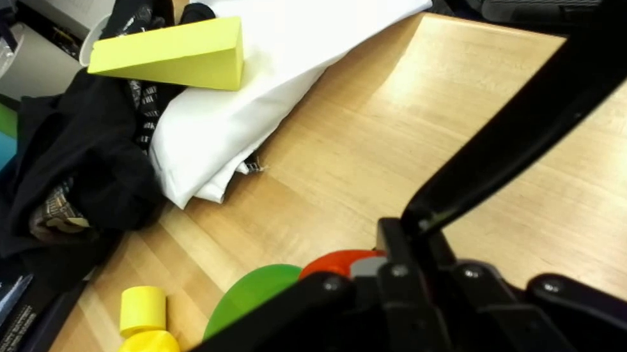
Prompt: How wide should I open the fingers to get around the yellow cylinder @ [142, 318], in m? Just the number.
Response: 0.037

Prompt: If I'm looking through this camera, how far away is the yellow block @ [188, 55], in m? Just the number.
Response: 0.420

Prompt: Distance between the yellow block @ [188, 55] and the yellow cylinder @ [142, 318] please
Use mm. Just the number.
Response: 234

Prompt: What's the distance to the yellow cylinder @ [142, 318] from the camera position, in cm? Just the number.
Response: 40.0

